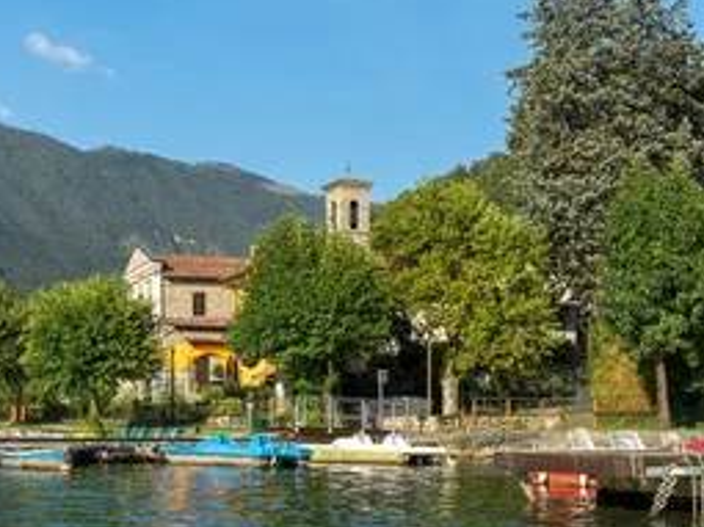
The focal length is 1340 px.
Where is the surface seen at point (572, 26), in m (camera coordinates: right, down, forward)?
(11.82, -12.72, 71.49)

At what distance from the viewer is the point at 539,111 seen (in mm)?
70702

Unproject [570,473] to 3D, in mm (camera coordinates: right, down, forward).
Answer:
(7212, 6936, 44641)

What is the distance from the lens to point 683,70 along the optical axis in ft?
232

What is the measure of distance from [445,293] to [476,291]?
1872mm

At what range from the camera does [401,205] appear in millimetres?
78848

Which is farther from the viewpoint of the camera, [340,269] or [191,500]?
[340,269]

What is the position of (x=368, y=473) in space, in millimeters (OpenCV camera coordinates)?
(729, 9326, 59772)

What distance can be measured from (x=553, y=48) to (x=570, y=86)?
308cm

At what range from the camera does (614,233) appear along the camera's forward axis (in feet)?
208

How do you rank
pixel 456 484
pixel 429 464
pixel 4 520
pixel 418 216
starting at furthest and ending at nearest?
pixel 418 216 → pixel 429 464 → pixel 456 484 → pixel 4 520

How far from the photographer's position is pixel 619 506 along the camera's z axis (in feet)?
139

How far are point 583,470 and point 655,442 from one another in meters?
14.5

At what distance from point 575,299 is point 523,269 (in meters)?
3.39

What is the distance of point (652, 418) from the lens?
6546 centimetres

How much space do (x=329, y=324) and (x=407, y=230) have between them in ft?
24.4

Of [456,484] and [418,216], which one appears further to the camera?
[418,216]

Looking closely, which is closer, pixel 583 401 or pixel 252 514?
pixel 252 514

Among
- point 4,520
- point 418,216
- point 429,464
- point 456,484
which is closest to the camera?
point 4,520

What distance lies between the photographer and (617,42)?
7026 cm

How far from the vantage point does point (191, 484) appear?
5372 centimetres

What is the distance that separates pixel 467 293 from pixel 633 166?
12.2m

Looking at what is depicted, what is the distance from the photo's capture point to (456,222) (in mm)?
76895
